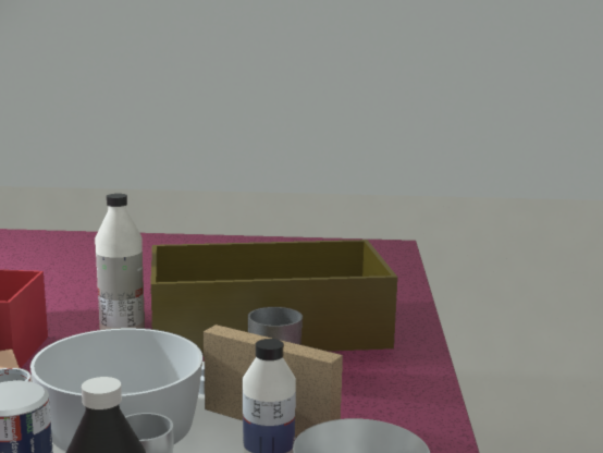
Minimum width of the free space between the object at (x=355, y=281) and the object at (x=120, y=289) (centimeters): 1.3 centimeters
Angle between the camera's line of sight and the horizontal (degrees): 15°
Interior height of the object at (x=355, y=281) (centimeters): 10.1 centimeters
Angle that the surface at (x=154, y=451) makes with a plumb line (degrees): 1°
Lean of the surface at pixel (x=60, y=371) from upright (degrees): 9°
